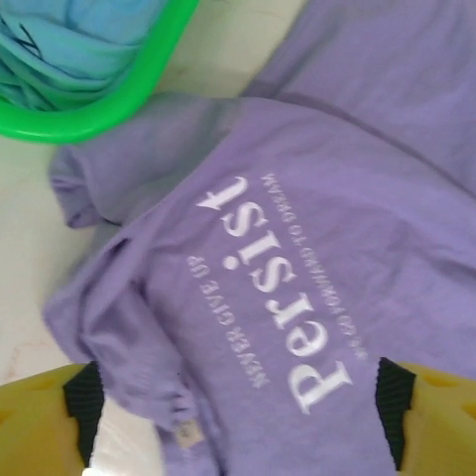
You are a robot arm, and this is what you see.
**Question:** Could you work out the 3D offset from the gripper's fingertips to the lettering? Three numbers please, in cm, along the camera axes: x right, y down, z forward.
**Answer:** (6.7, 8.5, 22.2)

